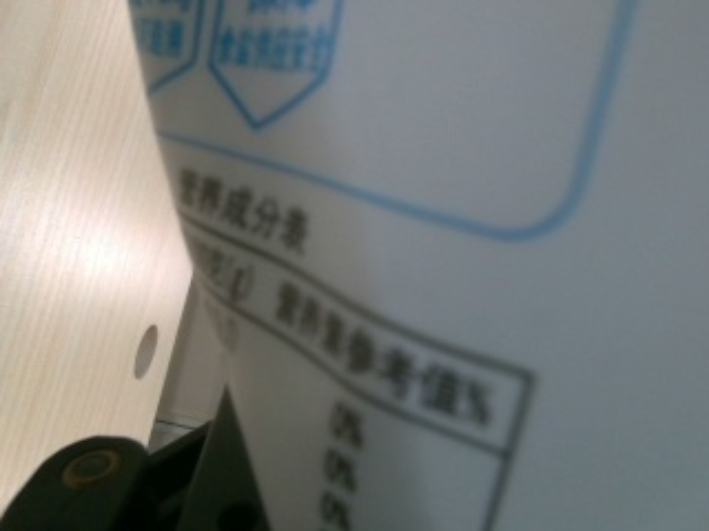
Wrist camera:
The spot at pixel (1, 246) appears at a camera distance of 195 mm.
The spot at pixel (107, 248) appears at a camera distance of 292 mm.
The spot at pixel (32, 443) appears at a camera distance of 251 mm.
